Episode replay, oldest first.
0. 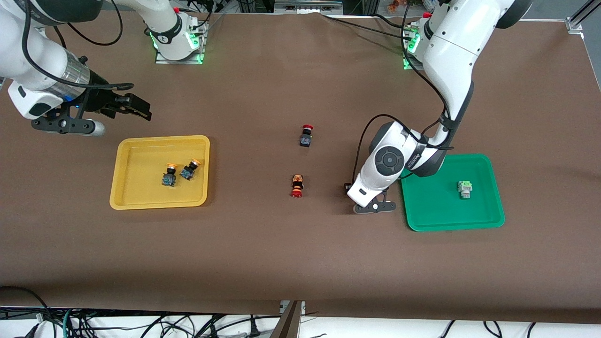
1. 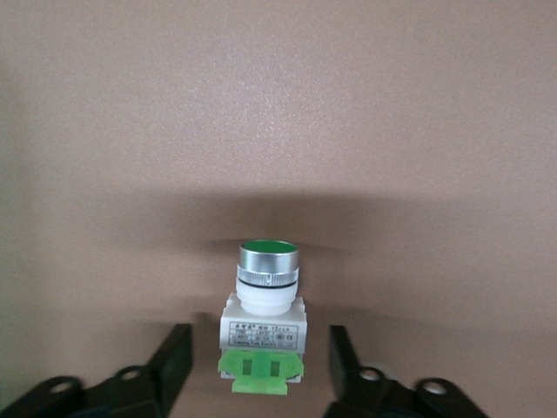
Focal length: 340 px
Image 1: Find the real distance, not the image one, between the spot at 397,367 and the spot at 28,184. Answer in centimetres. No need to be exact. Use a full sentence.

From the spot at 397,367 to the spot at 28,184 it is 21 cm.

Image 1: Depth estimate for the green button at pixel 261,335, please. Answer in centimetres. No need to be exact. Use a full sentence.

Along the camera's viewing axis, the green button at pixel 261,335 is 15 cm out.

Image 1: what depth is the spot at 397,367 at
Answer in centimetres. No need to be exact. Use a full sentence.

The distance between the lens and the spot at 397,367 is 18 cm.

